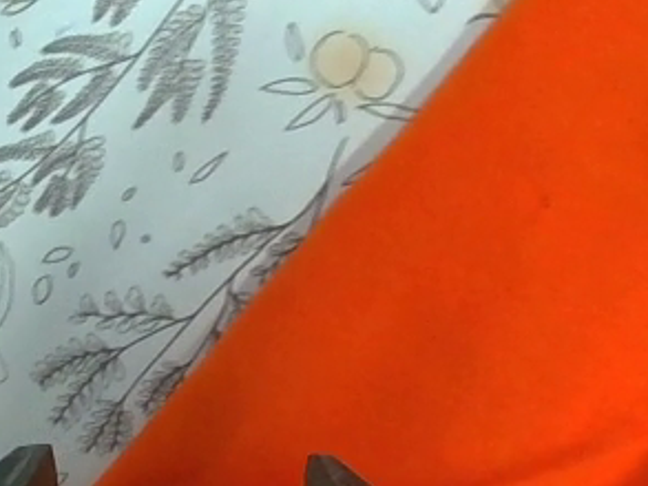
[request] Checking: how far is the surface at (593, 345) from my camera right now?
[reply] It's 7.4 inches away.
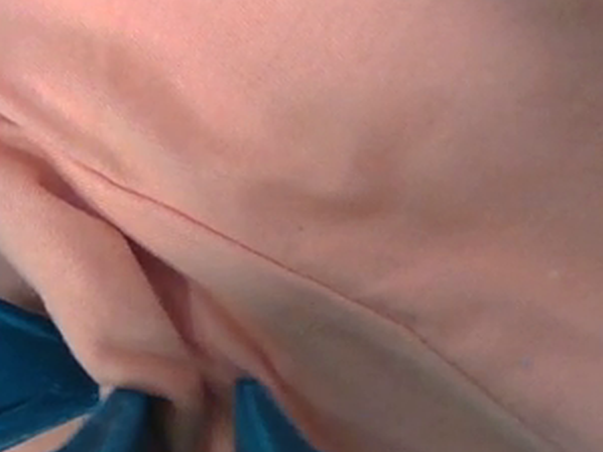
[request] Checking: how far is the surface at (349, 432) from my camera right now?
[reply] It's 5.7 inches away.
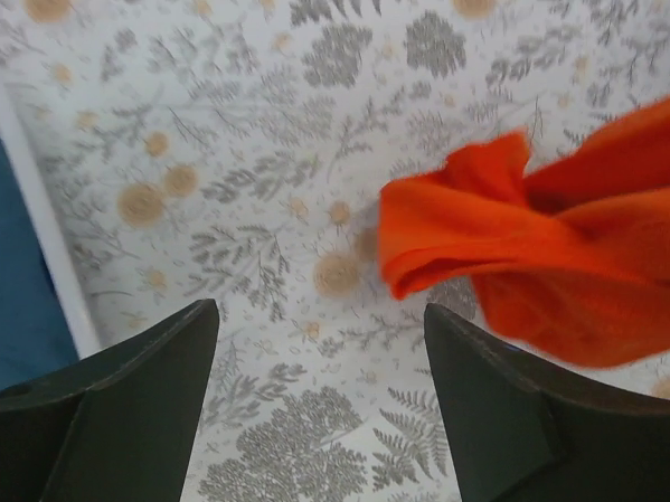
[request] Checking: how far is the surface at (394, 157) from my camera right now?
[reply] It's 15.7 inches away.
